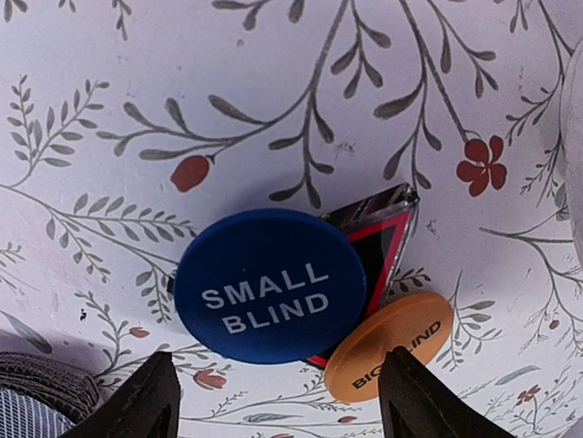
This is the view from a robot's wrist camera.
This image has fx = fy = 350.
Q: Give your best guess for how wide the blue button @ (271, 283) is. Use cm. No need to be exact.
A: 5
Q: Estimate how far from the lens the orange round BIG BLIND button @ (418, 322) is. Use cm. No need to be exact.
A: 10
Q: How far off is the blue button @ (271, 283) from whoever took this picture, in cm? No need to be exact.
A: 8
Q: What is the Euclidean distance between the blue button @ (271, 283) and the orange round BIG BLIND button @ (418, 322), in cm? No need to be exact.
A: 5
